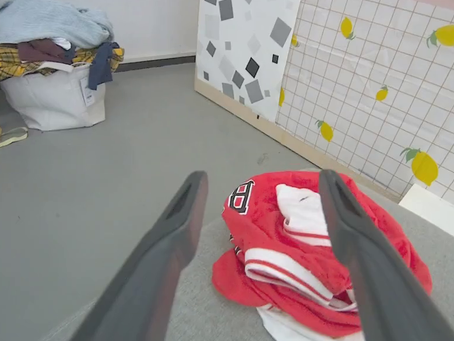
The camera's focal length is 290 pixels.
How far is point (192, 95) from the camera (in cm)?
155.4
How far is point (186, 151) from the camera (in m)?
1.12
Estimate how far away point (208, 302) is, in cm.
27.5
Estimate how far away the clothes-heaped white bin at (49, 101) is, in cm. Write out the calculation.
Actual span ~ 33.1 cm
Opposite edges: (14, 109), (105, 91)
Span in the image = sqrt((105 - 14)**2 + (109 - 91)**2) = 93 px
Depth = focal length * actual span / span in the image = 290 * 33.1 / 93 = 103.2 cm
